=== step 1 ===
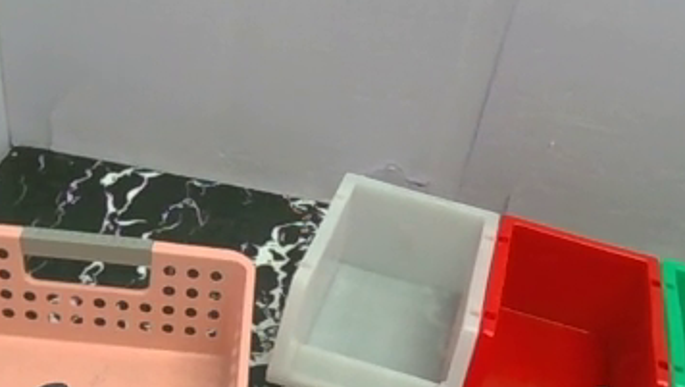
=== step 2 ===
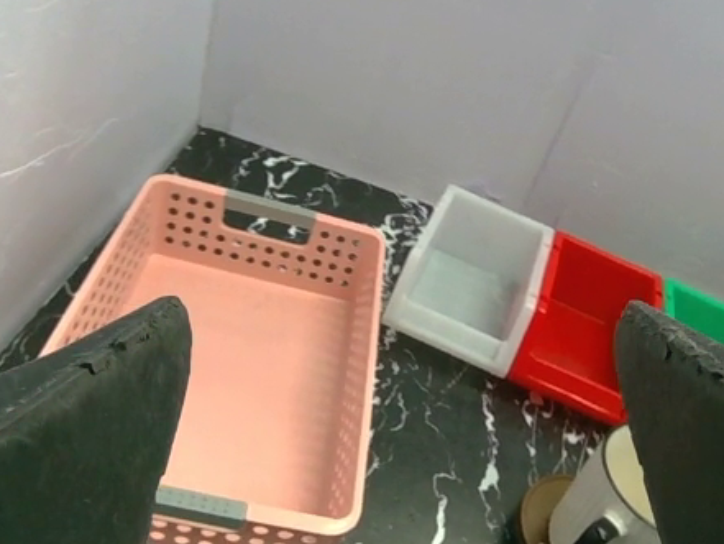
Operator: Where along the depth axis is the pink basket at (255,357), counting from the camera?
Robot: 59.7cm
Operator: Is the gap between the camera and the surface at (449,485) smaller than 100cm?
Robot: Yes
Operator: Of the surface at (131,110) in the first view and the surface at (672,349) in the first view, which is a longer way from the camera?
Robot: The surface at (131,110) in the first view
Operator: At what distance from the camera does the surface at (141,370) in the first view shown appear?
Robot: 53.3cm
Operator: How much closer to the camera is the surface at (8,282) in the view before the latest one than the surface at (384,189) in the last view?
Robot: 32.5cm
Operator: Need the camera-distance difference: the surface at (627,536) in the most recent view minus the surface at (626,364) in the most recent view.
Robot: 28.8cm
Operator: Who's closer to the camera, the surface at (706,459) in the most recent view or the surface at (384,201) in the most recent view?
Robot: The surface at (706,459) in the most recent view
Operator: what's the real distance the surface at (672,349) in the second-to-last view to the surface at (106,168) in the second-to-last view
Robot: 48.0cm
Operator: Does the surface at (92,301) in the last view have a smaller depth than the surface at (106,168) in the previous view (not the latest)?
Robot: Yes
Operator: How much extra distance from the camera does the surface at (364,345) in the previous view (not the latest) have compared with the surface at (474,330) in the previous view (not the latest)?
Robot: 8.5cm
